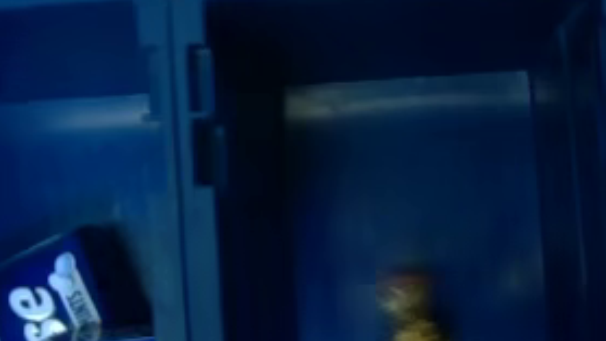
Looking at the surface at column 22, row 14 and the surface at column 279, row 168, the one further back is the surface at column 279, row 168.
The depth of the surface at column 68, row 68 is 21.0cm.
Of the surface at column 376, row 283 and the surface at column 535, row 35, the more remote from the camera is the surface at column 376, row 283.
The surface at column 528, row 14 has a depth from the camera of 17.4cm.
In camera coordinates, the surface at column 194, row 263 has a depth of 15.5cm.
